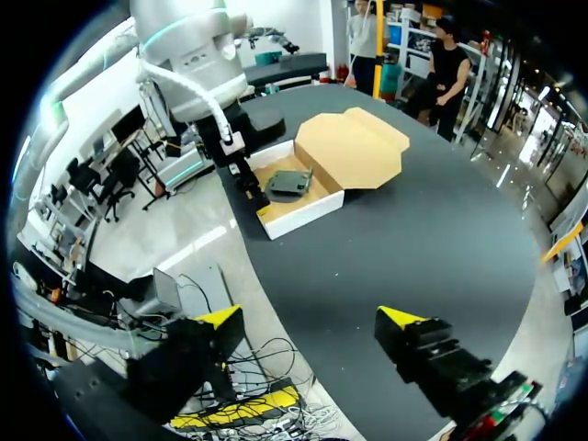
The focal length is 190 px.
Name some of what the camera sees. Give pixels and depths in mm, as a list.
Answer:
- box (299, 216): 310 mm
- stand (289, 183): 356 mm

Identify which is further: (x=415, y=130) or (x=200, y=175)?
(x=200, y=175)

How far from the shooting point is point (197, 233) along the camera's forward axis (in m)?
1.27

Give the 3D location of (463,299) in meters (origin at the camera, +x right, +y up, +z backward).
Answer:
(0.270, -0.110, -0.238)

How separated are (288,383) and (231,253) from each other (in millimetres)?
846

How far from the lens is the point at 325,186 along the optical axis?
1.203ft

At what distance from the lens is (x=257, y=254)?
312 mm

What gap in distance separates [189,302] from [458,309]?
118.0cm

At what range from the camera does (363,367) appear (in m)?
0.21

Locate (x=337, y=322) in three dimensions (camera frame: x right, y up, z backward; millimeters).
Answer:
(42, -121, -248)

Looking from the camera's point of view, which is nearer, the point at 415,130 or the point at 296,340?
the point at 296,340

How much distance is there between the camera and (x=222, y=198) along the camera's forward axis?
56.56 inches

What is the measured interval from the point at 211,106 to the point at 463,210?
0.49m

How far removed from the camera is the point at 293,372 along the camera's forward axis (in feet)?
2.60

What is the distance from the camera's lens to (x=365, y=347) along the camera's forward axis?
8.89 inches

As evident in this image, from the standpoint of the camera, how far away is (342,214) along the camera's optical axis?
1.112ft

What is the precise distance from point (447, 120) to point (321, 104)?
1.48 meters

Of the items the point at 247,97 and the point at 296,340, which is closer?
the point at 296,340
